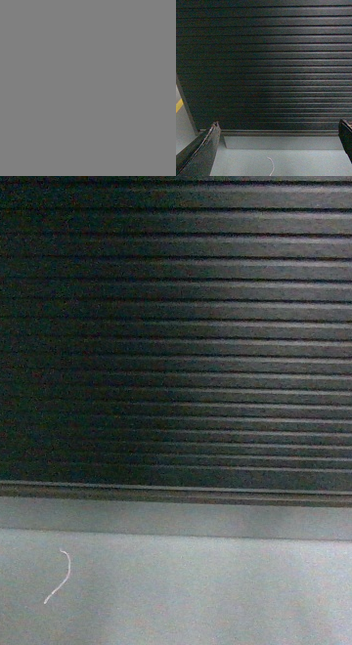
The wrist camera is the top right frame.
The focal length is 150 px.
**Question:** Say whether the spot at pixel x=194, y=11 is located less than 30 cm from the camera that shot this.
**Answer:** nope

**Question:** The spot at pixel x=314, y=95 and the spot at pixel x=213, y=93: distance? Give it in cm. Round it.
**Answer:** approximately 34 cm

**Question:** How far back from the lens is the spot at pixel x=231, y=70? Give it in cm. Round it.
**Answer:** approximately 46 cm

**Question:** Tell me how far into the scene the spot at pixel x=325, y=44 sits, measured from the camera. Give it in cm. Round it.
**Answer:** approximately 41 cm

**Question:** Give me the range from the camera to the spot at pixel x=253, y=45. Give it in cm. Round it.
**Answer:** approximately 42 cm

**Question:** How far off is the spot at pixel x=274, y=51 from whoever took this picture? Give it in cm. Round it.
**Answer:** approximately 43 cm

